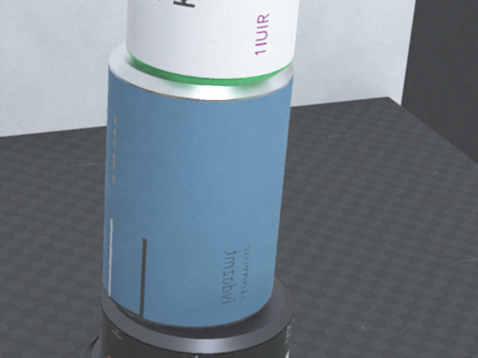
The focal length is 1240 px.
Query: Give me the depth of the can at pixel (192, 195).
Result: 19.0 inches
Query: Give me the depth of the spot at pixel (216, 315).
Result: 20.0 inches
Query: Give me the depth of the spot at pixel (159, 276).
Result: 19.7 inches
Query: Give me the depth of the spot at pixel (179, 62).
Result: 18.1 inches
